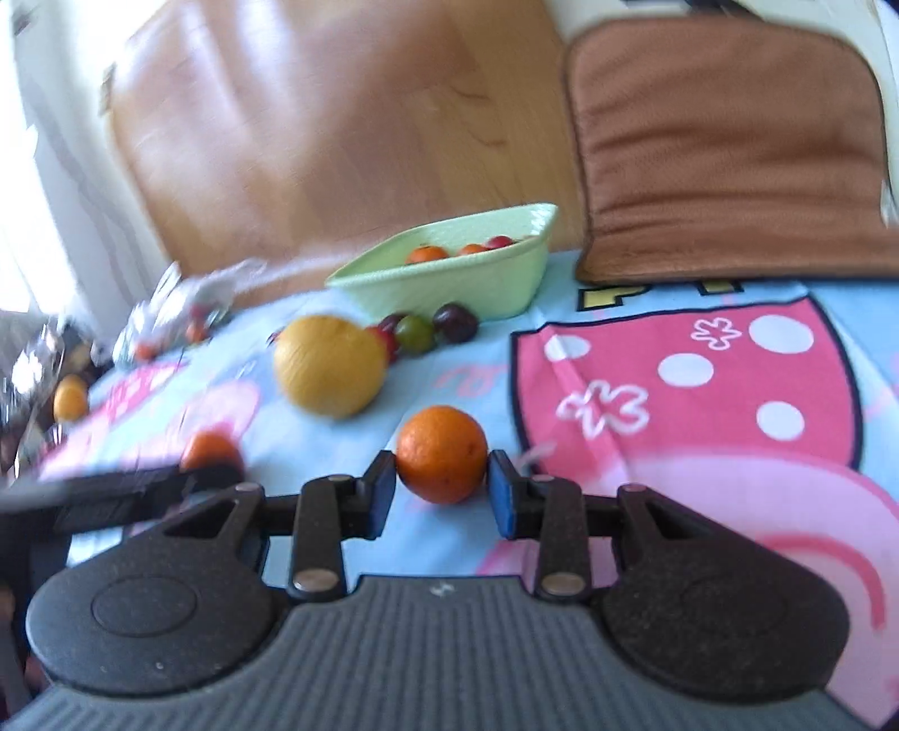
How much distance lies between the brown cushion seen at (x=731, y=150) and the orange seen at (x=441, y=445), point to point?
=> About 391 mm, straight-line.
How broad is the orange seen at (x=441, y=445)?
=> I'd put it at 30 mm.
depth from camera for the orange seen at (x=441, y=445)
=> Its depth is about 131 mm.
